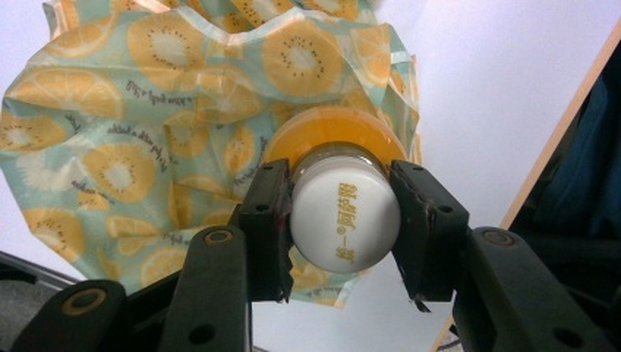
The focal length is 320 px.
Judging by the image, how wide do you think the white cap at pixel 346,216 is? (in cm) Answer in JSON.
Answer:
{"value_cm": 3.0}
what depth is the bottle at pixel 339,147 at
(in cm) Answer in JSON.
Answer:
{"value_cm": 11.4}
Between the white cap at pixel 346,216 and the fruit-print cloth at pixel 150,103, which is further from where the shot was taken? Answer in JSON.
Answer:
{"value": "fruit-print cloth"}
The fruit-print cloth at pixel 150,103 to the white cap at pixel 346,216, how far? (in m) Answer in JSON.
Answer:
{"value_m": 0.165}
